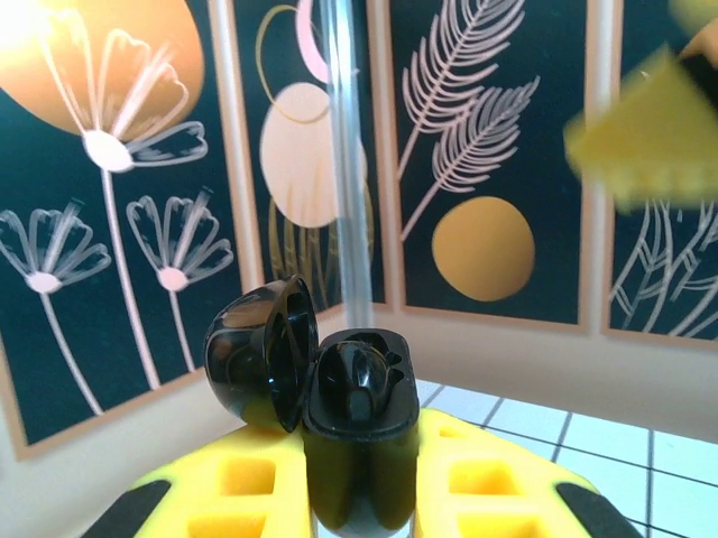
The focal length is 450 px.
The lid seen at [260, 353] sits 7.3 centimetres from the camera.
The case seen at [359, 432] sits 6.9 centimetres from the camera.
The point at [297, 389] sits 8.2 centimetres from the camera.
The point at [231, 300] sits 66.4 centimetres from the camera.
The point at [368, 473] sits 6.9 centimetres from the camera.
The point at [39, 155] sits 44.8 centimetres from the camera.
